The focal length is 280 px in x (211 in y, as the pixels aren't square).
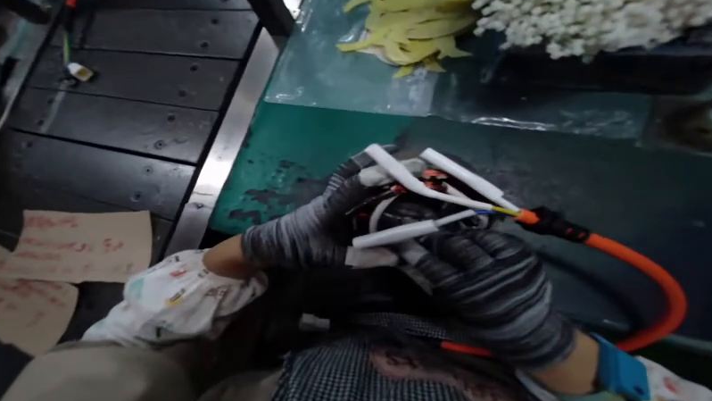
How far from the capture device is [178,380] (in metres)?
0.208

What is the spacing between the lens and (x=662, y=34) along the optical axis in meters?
0.197

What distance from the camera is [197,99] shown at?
1.200 feet

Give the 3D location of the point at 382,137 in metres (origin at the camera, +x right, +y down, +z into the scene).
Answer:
(0.029, -0.096, 0.325)

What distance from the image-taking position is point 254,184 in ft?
1.098

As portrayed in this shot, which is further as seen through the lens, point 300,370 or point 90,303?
point 90,303

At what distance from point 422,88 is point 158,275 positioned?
0.373m

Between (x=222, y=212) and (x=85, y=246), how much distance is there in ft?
0.772

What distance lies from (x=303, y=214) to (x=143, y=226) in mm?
278

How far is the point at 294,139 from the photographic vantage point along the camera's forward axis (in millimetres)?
337

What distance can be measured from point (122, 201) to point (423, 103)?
43.4 cm

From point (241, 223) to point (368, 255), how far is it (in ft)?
0.625

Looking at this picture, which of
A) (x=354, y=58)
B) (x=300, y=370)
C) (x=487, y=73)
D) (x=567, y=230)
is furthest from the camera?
(x=354, y=58)

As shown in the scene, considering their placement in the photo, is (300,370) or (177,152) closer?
(300,370)

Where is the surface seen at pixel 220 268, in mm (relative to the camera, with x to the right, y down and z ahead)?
(-117, 78, 230)

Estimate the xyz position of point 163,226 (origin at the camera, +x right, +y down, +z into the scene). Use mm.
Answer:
(-256, 46, 347)

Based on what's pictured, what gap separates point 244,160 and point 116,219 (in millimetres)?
221

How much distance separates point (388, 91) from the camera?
328 mm

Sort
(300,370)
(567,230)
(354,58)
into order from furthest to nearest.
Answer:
(354,58)
(300,370)
(567,230)

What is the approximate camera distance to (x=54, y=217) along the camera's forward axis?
0.382 meters

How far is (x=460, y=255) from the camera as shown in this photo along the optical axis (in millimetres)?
191

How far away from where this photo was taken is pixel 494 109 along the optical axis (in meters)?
0.316
